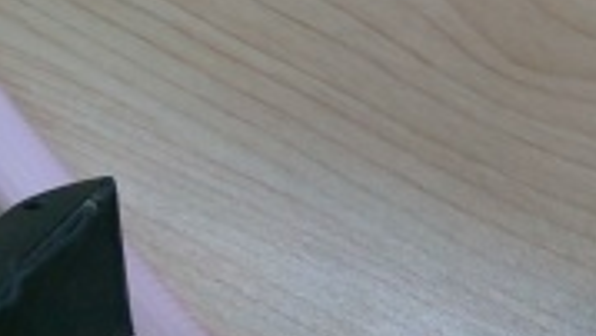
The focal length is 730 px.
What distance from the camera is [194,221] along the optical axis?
0.130 m

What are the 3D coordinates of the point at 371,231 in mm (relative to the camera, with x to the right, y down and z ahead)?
(13, 11, 127)

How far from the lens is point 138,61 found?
150 millimetres

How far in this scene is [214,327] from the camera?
120mm

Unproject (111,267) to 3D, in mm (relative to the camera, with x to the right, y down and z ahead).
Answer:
(-22, 12, 89)

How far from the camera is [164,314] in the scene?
0.122 meters

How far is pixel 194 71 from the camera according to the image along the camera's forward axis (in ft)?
0.485

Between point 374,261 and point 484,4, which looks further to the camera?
point 484,4

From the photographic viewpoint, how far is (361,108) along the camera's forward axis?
5.50 inches

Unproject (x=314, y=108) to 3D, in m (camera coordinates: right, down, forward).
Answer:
(0.004, -0.012, 0.141)

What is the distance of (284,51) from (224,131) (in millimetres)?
22

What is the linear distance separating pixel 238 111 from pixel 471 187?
47 millimetres

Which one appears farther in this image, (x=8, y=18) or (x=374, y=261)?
(x=8, y=18)

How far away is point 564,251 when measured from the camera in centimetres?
12.1

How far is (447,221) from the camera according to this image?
126 millimetres

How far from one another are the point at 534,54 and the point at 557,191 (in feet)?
0.104

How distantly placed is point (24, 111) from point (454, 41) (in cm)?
8.6

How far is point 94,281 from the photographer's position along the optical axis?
84 millimetres

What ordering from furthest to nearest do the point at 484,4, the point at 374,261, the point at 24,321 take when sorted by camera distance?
the point at 484,4, the point at 374,261, the point at 24,321

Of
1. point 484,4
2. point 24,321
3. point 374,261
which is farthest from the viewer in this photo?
point 484,4

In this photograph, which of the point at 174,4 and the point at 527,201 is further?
the point at 174,4

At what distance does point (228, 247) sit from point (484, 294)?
0.146 ft
